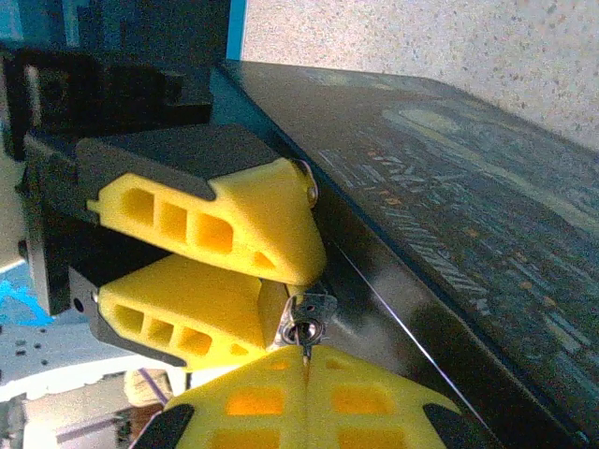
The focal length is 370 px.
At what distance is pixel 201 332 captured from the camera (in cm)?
12.6

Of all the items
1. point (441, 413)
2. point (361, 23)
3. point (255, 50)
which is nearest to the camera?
point (441, 413)

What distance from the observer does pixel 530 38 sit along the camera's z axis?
22.6 centimetres

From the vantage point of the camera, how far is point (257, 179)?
0.101m

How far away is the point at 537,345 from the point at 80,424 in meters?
5.525

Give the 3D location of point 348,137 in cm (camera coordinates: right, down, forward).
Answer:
(1.8, -3.4, 13.7)

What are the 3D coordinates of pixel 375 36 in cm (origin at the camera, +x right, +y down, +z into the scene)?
(6.9, -17.7, 33.7)

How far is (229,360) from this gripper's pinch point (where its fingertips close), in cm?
3.8

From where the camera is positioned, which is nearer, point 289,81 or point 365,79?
point 289,81

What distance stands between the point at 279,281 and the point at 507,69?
0.231 m

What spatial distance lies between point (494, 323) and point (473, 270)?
0.62 inches

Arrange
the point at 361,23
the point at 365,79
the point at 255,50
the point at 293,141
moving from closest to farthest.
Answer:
the point at 293,141, the point at 365,79, the point at 361,23, the point at 255,50

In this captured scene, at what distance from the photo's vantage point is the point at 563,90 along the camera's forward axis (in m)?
0.213

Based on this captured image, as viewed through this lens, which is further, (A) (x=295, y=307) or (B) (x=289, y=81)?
(B) (x=289, y=81)

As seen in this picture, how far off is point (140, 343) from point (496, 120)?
0.727 feet

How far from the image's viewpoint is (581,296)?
89 millimetres

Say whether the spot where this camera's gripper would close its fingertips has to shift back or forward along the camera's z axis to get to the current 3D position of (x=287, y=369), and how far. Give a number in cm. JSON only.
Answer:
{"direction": "back", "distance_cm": 1.7}

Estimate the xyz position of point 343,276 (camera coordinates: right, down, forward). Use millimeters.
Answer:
(12, 14, 106)

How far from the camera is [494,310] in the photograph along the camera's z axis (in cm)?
7.7

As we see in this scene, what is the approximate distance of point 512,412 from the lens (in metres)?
0.068

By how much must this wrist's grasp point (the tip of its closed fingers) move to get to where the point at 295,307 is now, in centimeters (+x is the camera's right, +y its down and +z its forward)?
(-0.3, -1.3, 0.7)

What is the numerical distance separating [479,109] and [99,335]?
0.789 ft

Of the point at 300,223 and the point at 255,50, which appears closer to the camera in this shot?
the point at 300,223

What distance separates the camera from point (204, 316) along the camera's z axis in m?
0.119

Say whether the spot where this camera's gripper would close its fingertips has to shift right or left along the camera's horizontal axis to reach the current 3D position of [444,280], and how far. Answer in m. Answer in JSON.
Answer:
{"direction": "right", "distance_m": 0.031}

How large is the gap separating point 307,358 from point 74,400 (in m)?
5.752

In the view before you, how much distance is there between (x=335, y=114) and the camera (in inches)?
6.04
